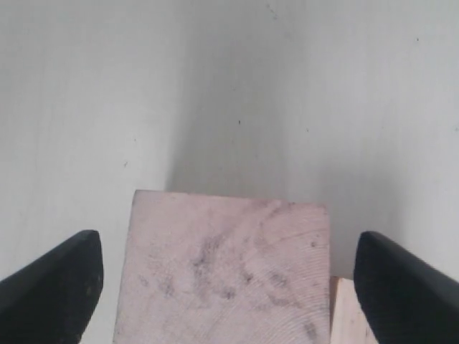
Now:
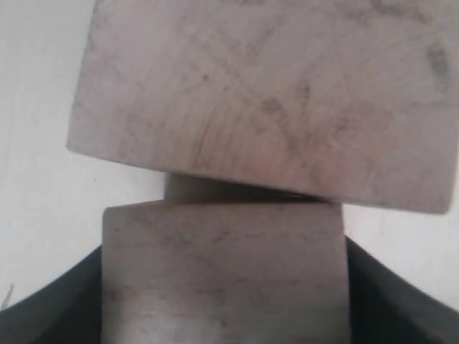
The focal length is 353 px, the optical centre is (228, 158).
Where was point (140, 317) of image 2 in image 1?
out of view
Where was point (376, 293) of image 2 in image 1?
on the gripper
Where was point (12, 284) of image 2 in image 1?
out of view
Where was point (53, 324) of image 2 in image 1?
on the gripper
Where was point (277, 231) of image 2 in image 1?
out of view
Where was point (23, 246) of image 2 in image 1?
out of view
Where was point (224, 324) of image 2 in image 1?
out of view
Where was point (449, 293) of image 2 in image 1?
out of view
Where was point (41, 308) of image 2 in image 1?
on the gripper
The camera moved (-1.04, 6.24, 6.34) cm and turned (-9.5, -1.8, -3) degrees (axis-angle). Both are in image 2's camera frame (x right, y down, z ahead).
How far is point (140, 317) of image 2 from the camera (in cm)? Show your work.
Match in image 1: out of view, so can't triangulate
Estimated depth ~ 8.1 cm
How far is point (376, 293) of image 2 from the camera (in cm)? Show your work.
Match in image 1: it moves with the camera, so can't triangulate
Estimated depth ~ 8.0 cm
